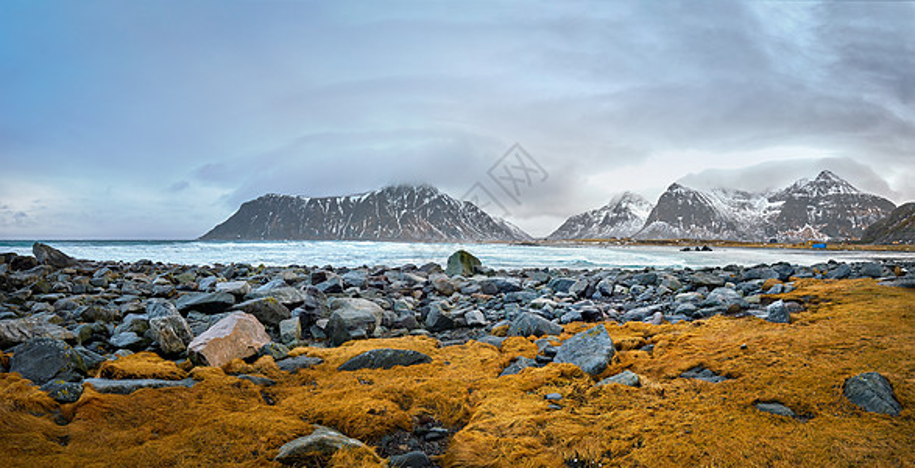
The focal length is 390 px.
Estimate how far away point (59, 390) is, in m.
3.340
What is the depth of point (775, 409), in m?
2.943
